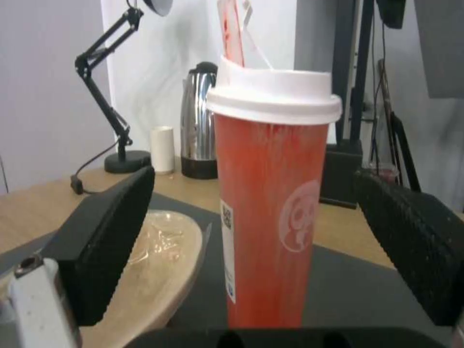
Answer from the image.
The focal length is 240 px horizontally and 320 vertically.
[INFO] the cup at (162, 136) width across: 6cm.
[INFO] the white lid at (279, 97) → the cup at (162, 136) length: 58cm.
[INFO] the white lid camera distance: 13cm.
[INFO] depth to the cup at (162, 136): 67cm.
